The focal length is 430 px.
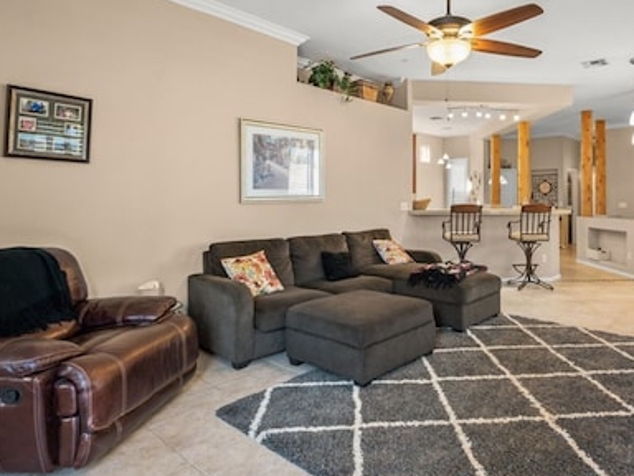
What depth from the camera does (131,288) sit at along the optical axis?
3.69 meters

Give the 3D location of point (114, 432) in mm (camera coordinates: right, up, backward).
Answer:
(-936, -927, -2331)

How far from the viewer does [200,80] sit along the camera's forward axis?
156 inches

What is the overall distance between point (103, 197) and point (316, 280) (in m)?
1.98

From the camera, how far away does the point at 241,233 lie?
4.37 meters

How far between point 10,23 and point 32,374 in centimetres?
232

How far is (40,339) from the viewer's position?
241 cm

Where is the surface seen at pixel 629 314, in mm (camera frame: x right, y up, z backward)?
(3328, -822, -4112)

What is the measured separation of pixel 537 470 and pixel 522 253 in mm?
4836

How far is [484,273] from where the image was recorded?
13.6 ft

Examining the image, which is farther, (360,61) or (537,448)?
(360,61)

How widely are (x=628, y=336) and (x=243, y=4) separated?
4.51m

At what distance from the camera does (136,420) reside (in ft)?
8.16

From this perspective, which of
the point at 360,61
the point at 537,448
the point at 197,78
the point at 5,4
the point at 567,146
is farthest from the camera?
the point at 567,146

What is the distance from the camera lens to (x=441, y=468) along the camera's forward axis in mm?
1950

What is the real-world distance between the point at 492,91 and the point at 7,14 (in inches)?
211

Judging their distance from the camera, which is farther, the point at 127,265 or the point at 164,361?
the point at 127,265

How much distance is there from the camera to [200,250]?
4089 mm

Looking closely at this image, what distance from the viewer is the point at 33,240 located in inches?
128

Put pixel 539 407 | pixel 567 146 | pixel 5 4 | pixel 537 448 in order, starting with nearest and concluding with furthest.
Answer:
pixel 537 448 → pixel 539 407 → pixel 5 4 → pixel 567 146

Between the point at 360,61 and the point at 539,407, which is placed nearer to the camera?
the point at 539,407

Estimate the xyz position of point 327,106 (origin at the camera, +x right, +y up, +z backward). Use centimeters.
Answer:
(16, 151, -490)

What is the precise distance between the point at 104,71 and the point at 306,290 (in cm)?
229
